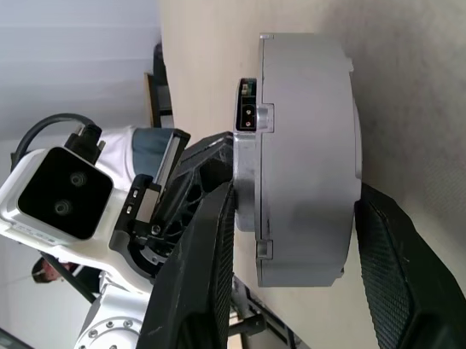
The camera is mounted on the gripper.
The motor housing is approximately 33 millimeters in width.
From the viewpoint of this photo, the motor housing is 81 millimeters away.
At its longest, the motor housing measures roughly 74 millimeters.
